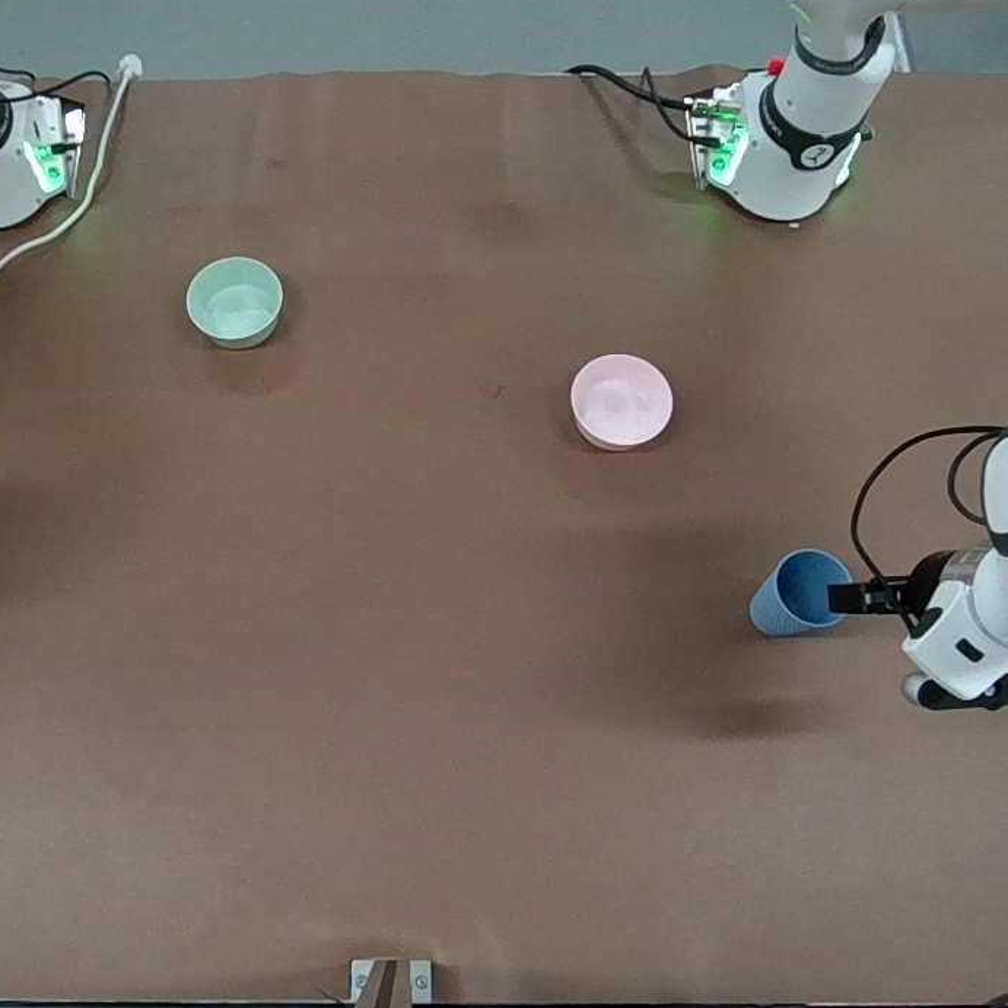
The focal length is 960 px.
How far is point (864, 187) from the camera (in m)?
1.289
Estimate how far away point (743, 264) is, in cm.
125.5
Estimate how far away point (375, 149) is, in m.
1.325
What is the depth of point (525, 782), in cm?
103.0
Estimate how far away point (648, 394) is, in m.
1.176
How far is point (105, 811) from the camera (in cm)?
103.4
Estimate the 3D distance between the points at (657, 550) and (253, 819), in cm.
54.7
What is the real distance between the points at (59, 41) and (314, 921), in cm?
237.7
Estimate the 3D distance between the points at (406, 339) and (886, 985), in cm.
88.1
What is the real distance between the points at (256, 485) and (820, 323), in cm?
74.3
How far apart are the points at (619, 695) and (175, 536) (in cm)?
54.3
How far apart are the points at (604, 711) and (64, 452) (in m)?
0.713
